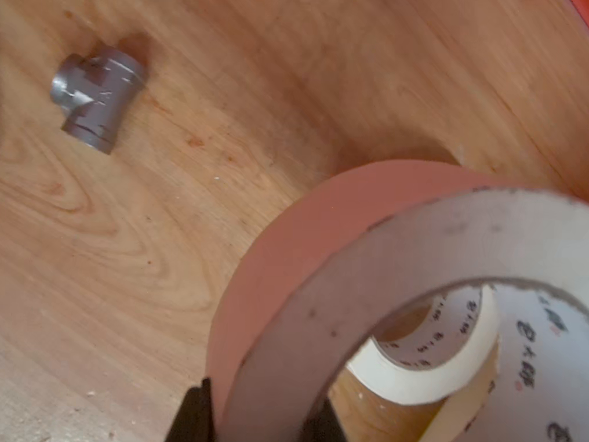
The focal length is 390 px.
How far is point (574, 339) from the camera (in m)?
0.093
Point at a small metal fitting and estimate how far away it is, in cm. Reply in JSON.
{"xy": [97, 84], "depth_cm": 19.1}
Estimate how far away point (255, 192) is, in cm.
23.6
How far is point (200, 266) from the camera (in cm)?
22.9
